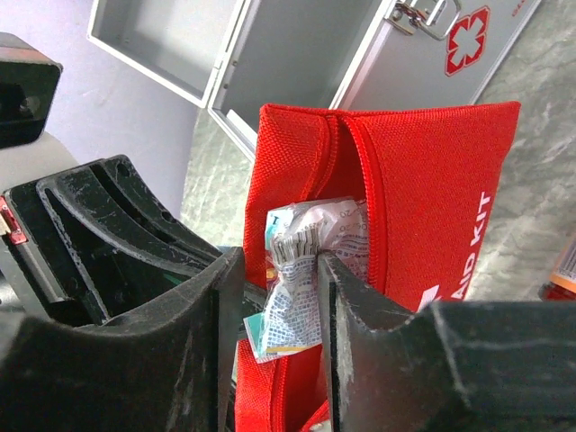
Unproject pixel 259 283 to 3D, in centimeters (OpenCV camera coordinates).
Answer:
(-1.7, 3.3, 16.7)

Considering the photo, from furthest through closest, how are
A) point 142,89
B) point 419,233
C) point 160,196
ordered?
point 160,196 > point 142,89 > point 419,233

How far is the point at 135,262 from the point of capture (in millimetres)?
163

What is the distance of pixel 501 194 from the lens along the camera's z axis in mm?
232

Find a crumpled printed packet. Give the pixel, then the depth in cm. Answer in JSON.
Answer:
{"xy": [297, 297], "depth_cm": 14.1}

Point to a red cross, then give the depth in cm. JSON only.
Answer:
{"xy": [468, 41], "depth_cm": 21.2}

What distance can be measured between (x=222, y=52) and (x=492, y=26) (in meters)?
0.206

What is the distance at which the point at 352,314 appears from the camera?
76 millimetres

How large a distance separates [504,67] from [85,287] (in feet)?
0.930

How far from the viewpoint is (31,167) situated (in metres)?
0.157

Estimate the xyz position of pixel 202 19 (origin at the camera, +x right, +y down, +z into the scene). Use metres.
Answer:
(-0.090, -0.190, 0.344)

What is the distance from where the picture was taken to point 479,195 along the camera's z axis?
0.541ft

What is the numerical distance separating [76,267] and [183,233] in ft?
0.159

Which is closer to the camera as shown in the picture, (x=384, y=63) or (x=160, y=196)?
(x=384, y=63)

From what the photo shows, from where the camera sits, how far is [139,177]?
0.185 meters

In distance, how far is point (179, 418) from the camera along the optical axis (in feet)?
0.240

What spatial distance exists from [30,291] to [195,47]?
28.8 centimetres

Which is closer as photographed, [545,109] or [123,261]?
[123,261]

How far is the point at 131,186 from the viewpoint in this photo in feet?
0.579
